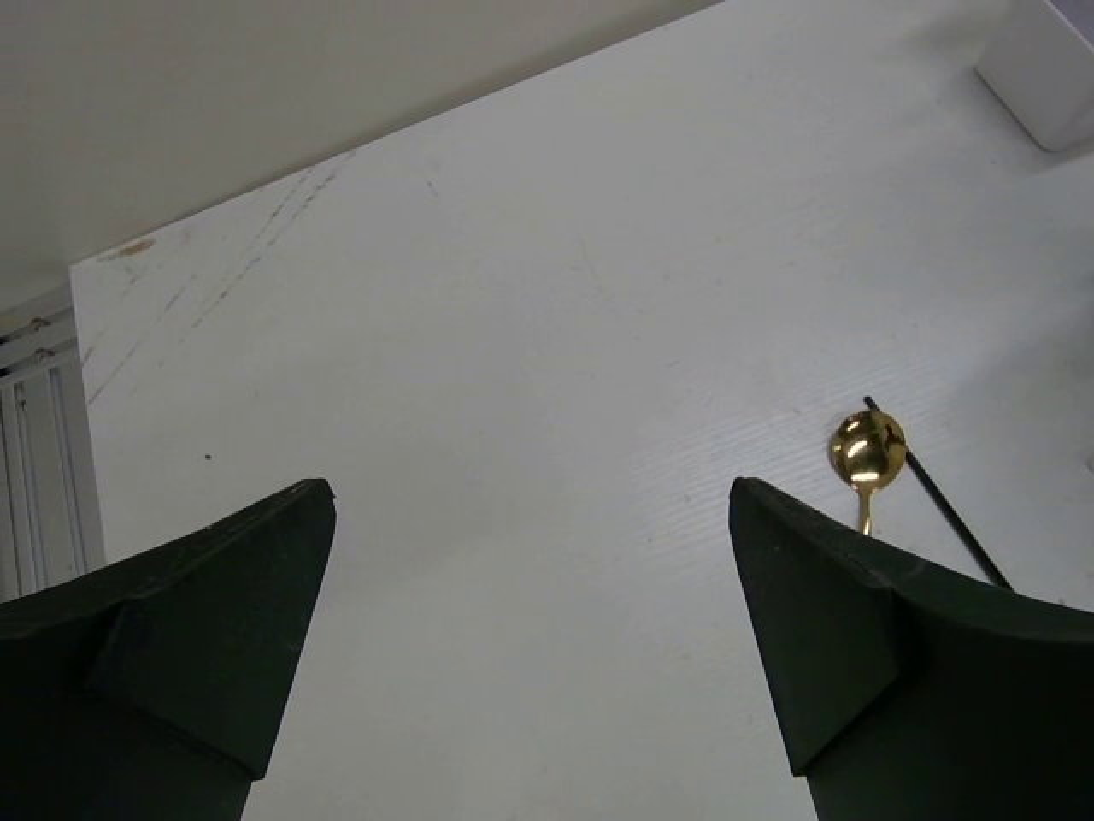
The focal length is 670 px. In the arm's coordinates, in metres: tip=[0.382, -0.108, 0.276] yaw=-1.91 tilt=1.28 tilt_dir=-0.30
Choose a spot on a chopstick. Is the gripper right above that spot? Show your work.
Chopstick: pixel (949, 510)
Going straight down, the gripper lands at: (600, 618)
Gap right in the picture ≈ 0.203 m
Gap up in the picture ≈ 0.055 m
Picture right, in the arm's axes = (cos(yaw), sin(yaw)) = (cos(-1.91), sin(-1.91)) = (-0.333, -0.943)
Picture up, in the arm's axes = (-sin(yaw), cos(yaw)) = (0.943, -0.333)
Move = gap right × picture right + gap up × picture up = 0.203 × (-0.333, -0.943) + 0.055 × (0.943, -0.333) = (-0.016, -0.210) m
Target = tip + move = (0.382, -0.108) + (-0.016, -0.210) = (0.366, -0.318) m
Distance to move = √((-0.016)² + (-0.210)²) = 0.211 m
Lined up (within 0.02 m)? 0.211 ≥ 0.02, so no
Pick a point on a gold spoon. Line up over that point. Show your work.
Gold spoon: pixel (867, 448)
Going straight down, the gripper lands at: (600, 618)
Gap right in the picture ≈ 0.161 m
Gap up in the picture ≈ 0.091 m
Picture right, in the arm's axes = (cos(yaw), sin(yaw)) = (cos(-1.91), sin(-1.91)) = (-0.333, -0.943)
Picture up, in the arm's axes = (-sin(yaw), cos(yaw)) = (0.943, -0.333)
Move = gap right × picture right + gap up × picture up = 0.161 × (-0.333, -0.943) + 0.091 × (0.943, -0.333) = (0.032, -0.182) m
Target = tip + move = (0.382, -0.108) + (0.032, -0.182) = (0.414, -0.290) m
Distance to move = √(0.032² + (-0.182)²) = 0.185 m
Lined up before moving (within 0.02 m)? 0.185 ≥ 0.02, so no
